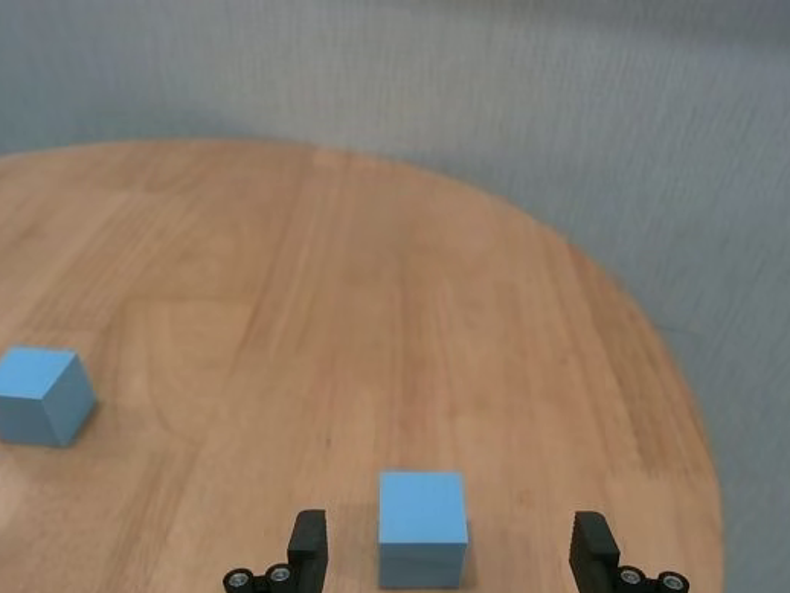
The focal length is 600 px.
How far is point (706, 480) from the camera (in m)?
0.26
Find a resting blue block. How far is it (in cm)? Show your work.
Position in the image: (35, 397)
Edge pixels: (30, 442), (38, 348)
Apparent size = sqrt((38 - 30)**2 + (442 - 348)**2) = 94 px
Real size ~ 4.1 cm
Distance from the camera = focal length * real size / apparent size = 600 * 4.1 / 94 = 26.2 cm
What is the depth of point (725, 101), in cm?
41.9
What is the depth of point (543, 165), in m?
0.48
